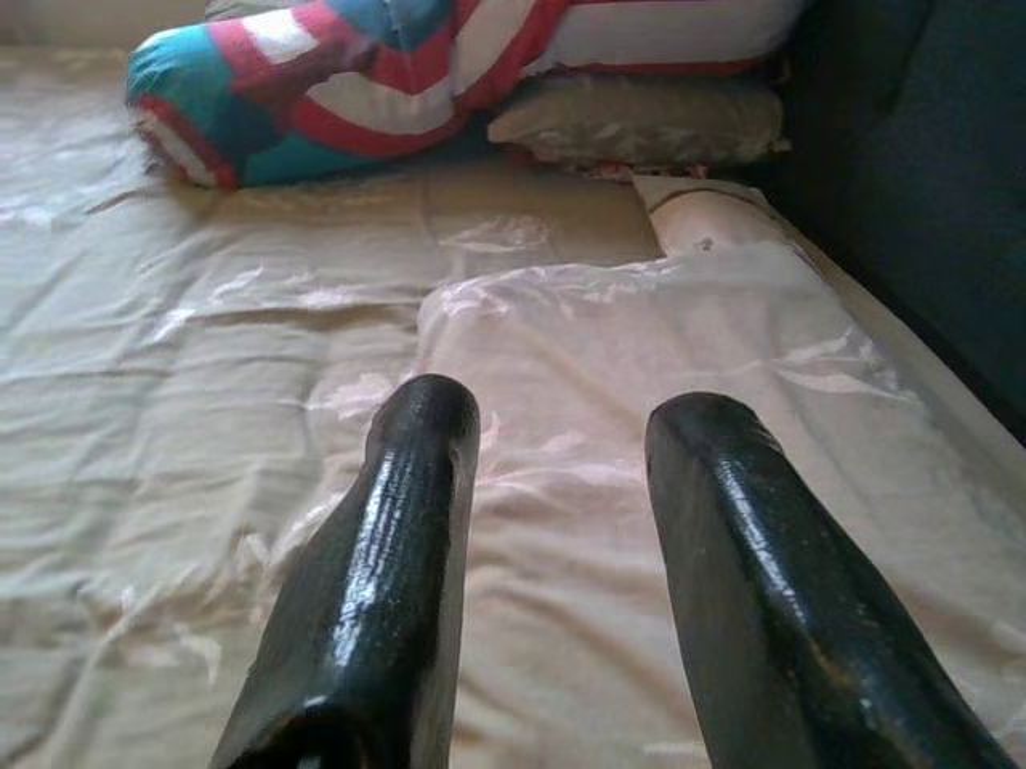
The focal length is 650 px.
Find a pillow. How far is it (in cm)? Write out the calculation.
Pixel: (579, 119)
Endpoints: (636, 169), (640, 77)
Span in the image = √((640 − 636)² + (169 − 77)²) = 92 px
True span ≈ 11.6 cm
Depth = focal length × true span ÷ span in the image = 650 × 11.6 ÷ 92 = 82.0 cm
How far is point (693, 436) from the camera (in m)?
0.086
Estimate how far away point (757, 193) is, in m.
0.866
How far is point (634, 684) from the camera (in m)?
0.296
